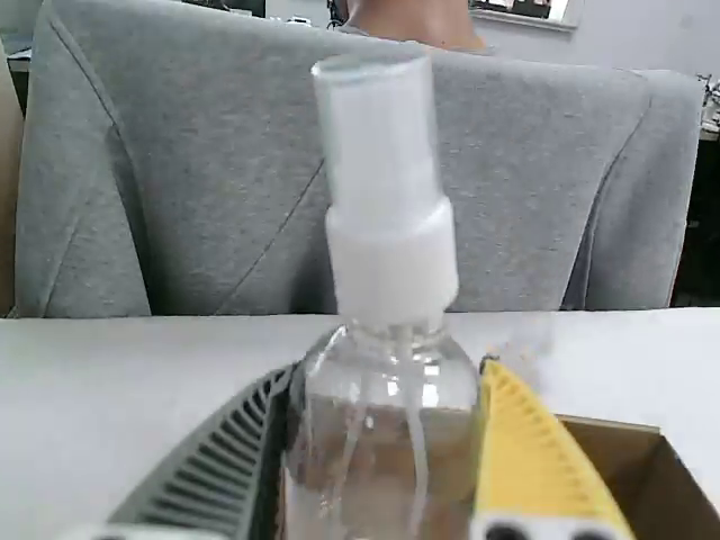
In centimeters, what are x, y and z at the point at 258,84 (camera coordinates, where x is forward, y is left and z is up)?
(31.5, 6.4, 11.7)

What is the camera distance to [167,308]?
38.9 cm

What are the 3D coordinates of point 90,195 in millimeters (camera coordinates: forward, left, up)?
(330, 176, 50)

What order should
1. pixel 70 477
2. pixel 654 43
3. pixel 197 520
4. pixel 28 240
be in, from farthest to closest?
pixel 654 43
pixel 28 240
pixel 70 477
pixel 197 520

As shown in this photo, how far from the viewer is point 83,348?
317mm

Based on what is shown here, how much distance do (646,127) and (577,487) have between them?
376 mm

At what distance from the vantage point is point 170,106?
31.7 cm

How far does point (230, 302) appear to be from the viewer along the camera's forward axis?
1.269ft

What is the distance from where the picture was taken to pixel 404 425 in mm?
100

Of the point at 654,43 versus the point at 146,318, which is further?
the point at 654,43

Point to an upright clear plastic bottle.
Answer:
(384, 440)

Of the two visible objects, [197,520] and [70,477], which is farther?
[70,477]

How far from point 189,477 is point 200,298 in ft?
1.02

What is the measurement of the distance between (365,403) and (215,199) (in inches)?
10.92

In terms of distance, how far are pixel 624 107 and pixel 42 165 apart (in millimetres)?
396

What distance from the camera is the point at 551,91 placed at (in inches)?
13.56

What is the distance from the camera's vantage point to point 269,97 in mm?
320

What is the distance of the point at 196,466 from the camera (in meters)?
0.09
